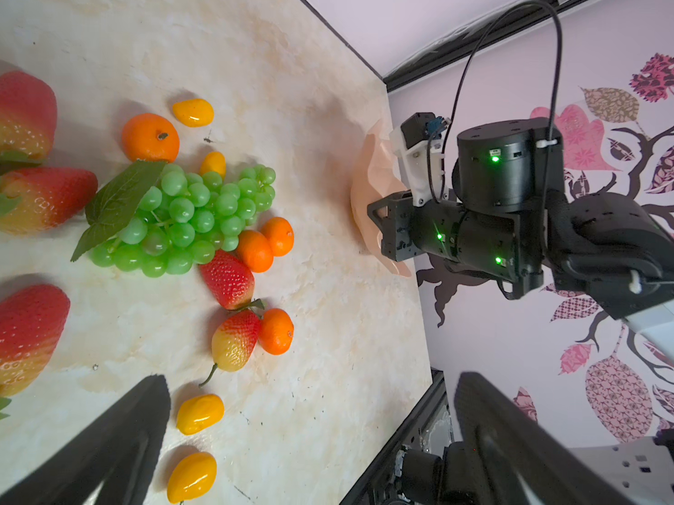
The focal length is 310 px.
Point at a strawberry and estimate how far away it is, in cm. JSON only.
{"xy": [233, 340], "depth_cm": 26.2}
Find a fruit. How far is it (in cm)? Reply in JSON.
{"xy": [151, 142], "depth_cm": 23.8}
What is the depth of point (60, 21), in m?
0.23
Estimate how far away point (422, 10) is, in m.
0.67
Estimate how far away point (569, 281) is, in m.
0.23
